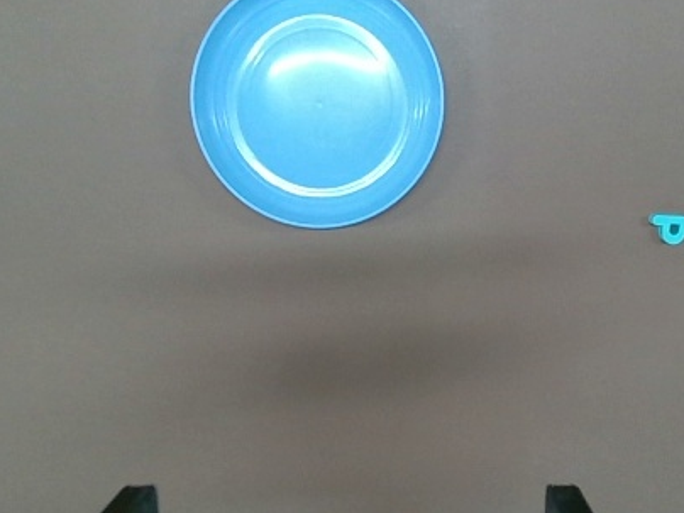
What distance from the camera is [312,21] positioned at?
20.51 inches

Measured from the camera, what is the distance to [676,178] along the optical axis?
1.767 feet

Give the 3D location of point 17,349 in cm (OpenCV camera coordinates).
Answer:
(-28.0, 8.1, 59.1)

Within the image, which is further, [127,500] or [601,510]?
[601,510]

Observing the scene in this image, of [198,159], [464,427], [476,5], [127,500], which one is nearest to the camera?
[127,500]

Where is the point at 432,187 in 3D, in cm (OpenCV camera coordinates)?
(7.7, -5.8, 54.8)

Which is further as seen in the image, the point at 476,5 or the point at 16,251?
the point at 16,251

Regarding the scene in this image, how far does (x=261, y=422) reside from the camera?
59.7 cm

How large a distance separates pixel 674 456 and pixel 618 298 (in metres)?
0.17

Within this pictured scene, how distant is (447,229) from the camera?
0.56 metres

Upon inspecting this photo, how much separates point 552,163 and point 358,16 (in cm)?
20.0

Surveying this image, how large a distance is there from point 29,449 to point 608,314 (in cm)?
53.2

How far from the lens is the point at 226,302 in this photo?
1.886 ft

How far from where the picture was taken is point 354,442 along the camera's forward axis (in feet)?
1.96

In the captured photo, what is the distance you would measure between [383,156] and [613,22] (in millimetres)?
217

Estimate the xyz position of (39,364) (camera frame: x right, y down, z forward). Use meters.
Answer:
(-0.262, 0.094, 0.593)

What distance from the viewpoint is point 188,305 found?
57.7 cm

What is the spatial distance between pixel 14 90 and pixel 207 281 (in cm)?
21.6

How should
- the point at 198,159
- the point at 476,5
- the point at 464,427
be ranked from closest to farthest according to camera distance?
the point at 476,5
the point at 198,159
the point at 464,427

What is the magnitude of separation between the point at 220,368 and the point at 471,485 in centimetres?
25.4

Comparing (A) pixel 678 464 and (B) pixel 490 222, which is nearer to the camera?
(B) pixel 490 222

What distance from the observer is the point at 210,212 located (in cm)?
56.0

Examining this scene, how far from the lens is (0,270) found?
0.58m
